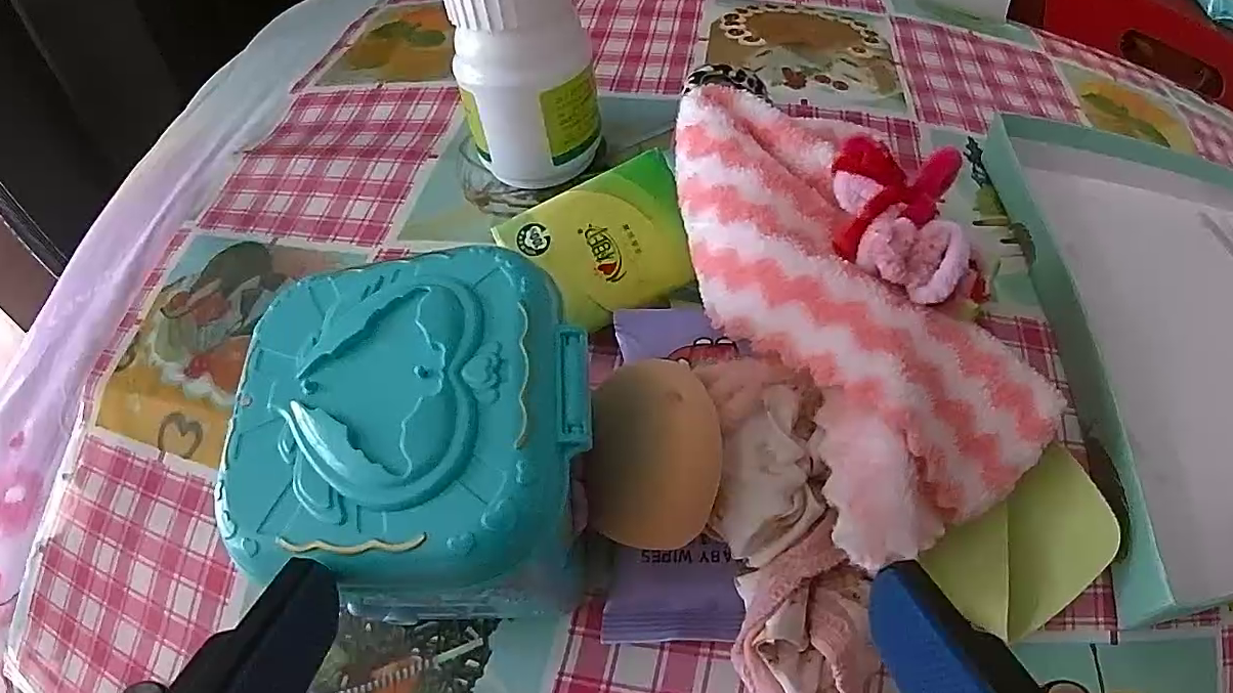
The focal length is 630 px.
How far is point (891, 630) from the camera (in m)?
0.097
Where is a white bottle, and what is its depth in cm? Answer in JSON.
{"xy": [525, 67], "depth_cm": 22.0}
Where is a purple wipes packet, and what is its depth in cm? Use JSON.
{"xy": [669, 596], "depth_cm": 17.6}
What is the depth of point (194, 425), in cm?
22.4
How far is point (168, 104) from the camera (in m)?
0.578
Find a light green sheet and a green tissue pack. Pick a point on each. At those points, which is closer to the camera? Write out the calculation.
Light green sheet: at (1036, 550), depth ≈ 15.2 cm
Green tissue pack: at (604, 251), depth ≈ 20.4 cm
Depths: 15.2 < 20.4
Closer to the camera: light green sheet
